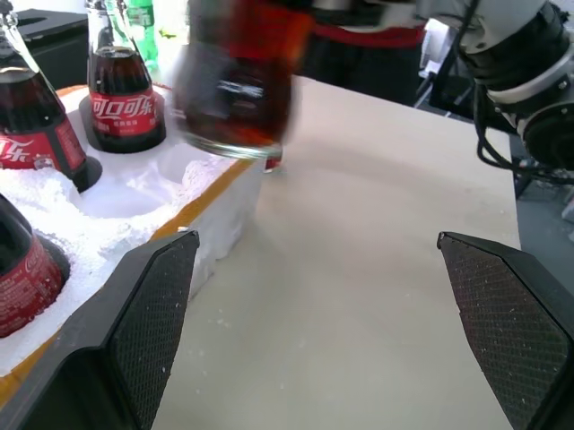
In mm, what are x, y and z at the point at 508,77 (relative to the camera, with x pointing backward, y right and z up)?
(-270, 173, 108)

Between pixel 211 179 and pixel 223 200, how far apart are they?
2.8 centimetres

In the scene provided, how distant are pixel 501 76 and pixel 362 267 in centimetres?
18.9

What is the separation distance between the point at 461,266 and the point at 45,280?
0.17 metres

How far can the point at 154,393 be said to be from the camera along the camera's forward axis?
0.07 m

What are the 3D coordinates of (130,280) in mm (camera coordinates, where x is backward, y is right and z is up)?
(-68, -30, -12)

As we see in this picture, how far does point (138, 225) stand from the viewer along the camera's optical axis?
194 millimetres

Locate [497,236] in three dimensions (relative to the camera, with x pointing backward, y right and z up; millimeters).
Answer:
(-372, 224, -22)

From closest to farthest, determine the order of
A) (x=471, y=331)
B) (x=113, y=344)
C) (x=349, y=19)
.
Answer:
(x=113, y=344) → (x=471, y=331) → (x=349, y=19)

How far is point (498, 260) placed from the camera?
0.07 m

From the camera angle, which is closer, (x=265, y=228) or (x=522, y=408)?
(x=522, y=408)

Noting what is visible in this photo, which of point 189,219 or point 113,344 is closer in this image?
point 113,344

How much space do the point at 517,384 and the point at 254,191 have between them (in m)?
0.26

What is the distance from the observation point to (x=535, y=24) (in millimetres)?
243

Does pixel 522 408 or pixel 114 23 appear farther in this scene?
pixel 114 23

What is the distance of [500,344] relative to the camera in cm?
7.4

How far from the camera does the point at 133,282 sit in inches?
2.65

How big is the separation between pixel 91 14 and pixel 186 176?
139 millimetres

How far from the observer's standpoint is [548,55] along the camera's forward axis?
0.831 ft

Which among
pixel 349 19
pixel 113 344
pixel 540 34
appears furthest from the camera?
pixel 540 34

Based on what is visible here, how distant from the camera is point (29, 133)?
0.720ft

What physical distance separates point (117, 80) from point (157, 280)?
247 mm

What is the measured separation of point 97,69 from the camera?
0.863 ft
